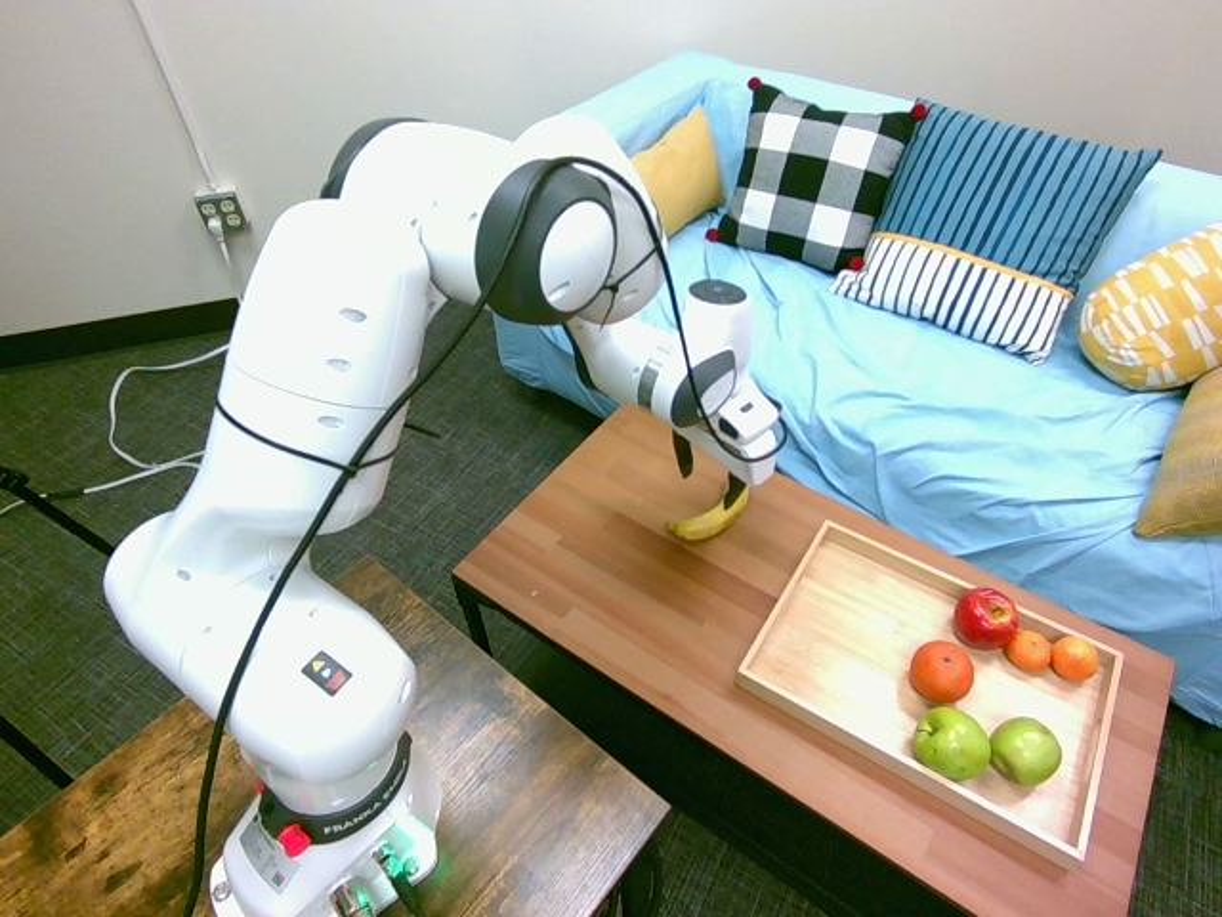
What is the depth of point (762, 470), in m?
0.991
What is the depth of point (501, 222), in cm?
47.5
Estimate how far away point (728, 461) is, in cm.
102.4
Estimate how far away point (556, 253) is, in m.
0.464
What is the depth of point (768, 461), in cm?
98.9
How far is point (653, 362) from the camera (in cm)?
86.3
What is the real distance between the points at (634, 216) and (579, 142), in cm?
6.8
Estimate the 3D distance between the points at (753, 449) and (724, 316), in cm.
18.4
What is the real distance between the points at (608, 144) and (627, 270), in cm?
12.1
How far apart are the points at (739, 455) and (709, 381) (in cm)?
17.6
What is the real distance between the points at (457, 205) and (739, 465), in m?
0.606
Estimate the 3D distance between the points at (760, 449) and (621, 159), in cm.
48.4
